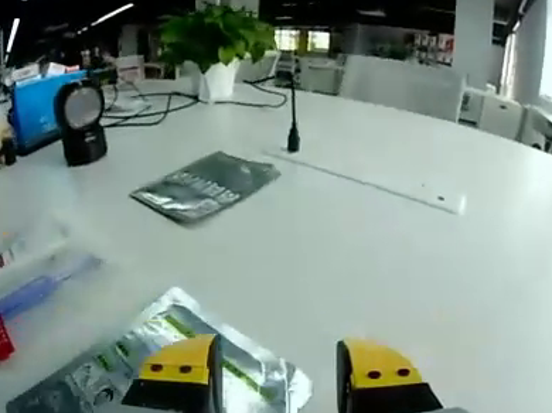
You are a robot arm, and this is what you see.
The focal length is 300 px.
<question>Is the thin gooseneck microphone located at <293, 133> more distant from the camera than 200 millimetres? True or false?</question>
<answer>True.</answer>
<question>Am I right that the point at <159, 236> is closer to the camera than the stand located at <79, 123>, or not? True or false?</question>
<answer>True.</answer>
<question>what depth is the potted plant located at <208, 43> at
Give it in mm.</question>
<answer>Approximately 738 millimetres.</answer>
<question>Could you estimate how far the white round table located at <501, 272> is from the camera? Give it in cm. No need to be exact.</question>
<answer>Roughly 21 centimetres.</answer>
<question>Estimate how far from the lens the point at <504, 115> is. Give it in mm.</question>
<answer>1936 millimetres from the camera.</answer>
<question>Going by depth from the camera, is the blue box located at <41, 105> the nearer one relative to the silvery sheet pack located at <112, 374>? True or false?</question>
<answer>False.</answer>
